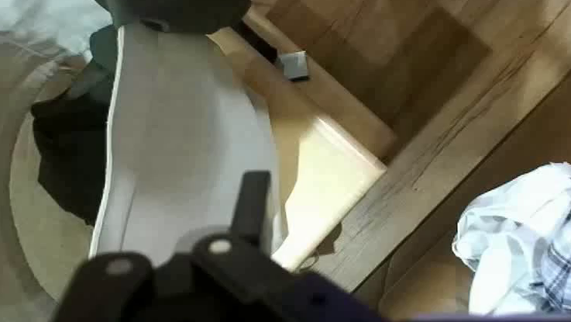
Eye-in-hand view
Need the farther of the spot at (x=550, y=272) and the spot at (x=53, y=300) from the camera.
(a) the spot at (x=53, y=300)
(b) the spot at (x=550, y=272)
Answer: a
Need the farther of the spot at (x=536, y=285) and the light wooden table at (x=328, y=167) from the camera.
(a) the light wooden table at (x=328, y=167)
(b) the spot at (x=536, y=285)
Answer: a
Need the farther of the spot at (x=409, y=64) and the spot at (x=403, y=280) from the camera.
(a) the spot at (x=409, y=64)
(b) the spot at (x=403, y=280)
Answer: a
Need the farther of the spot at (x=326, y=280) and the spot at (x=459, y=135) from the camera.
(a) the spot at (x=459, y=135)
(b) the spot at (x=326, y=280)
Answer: a
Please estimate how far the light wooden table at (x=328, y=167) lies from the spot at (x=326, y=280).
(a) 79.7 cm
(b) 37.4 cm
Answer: a
